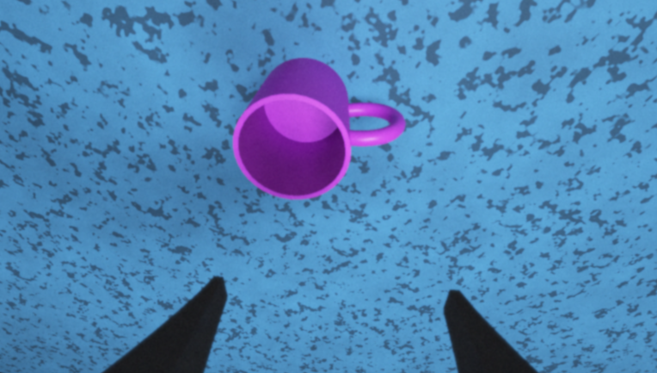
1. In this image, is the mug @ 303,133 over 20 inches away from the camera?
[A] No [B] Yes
[A]
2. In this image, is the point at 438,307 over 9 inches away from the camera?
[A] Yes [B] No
[A]
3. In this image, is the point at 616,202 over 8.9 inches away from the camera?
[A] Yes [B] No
[A]
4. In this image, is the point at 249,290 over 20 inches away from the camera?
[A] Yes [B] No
[B]
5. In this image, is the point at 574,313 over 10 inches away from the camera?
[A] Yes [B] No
[A]
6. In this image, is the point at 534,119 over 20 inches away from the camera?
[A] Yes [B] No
[B]
